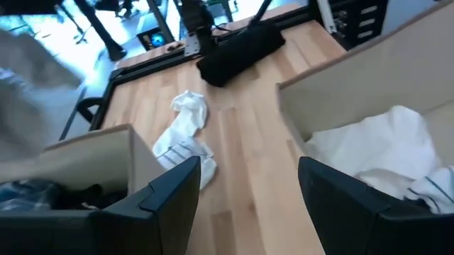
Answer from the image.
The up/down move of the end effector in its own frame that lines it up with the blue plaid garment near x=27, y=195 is 0.13 m down.
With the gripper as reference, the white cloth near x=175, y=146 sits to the left.
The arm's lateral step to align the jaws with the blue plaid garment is 0.27 m left.
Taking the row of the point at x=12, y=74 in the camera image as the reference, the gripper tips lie below it.
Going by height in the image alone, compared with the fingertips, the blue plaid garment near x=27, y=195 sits lower.
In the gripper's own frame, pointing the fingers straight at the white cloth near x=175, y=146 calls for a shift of 0.13 m left and 0.14 m down.
